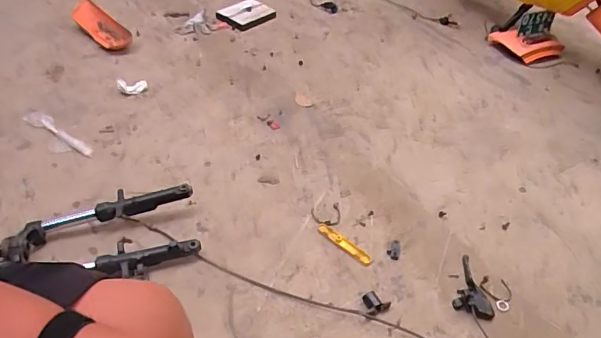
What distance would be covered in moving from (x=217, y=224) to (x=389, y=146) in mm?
559

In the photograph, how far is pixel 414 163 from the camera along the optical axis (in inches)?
53.91

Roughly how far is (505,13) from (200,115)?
5.248ft

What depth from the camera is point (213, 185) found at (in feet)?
3.982

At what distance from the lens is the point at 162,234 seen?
3.693ft

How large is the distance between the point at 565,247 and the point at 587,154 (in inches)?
16.38

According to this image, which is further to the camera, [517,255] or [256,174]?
[256,174]

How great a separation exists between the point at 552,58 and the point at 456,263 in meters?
1.140

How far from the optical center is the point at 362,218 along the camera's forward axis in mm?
1204

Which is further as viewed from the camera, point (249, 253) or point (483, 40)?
point (483, 40)

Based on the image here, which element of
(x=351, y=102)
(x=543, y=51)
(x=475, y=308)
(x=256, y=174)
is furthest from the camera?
(x=543, y=51)

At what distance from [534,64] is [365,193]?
1.003 m

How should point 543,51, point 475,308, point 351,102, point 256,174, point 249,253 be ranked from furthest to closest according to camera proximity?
1. point 543,51
2. point 351,102
3. point 256,174
4. point 249,253
5. point 475,308

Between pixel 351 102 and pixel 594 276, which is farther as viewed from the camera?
pixel 351 102

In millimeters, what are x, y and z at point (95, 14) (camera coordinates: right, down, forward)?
(-693, -523, 1641)

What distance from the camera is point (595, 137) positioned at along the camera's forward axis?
1.515 meters

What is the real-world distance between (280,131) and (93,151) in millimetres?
509

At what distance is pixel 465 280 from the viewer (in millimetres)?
1081

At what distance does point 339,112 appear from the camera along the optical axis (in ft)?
4.871

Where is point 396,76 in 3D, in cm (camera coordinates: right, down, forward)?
(33.3, -32.0, 167.4)

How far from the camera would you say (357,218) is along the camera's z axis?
3.948ft

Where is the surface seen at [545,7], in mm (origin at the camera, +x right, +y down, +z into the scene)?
(930, -614, 1843)

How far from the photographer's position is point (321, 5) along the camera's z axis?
189.5cm
